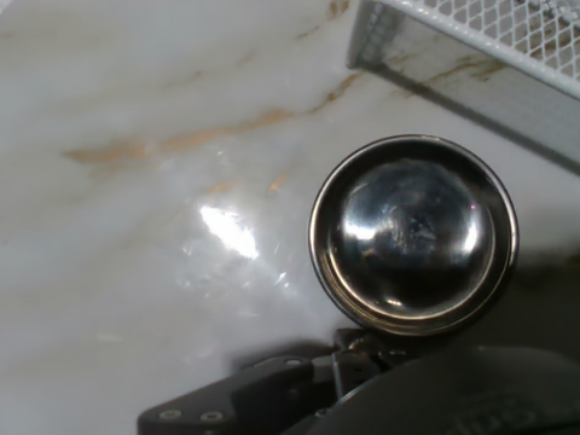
closest to lens, the plate @ x=413, y=236 or the spot at x=364, y=365: spot at x=364, y=365
closest to lens, the spot at x=471, y=41 or the spot at x=146, y=190: spot at x=471, y=41
sensor-to-spot at x=102, y=235 distance (inches): 8.8
the spot at x=336, y=69 distance to camera (inches): 9.0
distance from the plate @ x=413, y=236 to the spot at x=336, y=69 (inches): 3.1
the spot at x=38, y=65 observed depth (inches): 9.0
the spot at x=73, y=148 z-depth (inches): 8.9
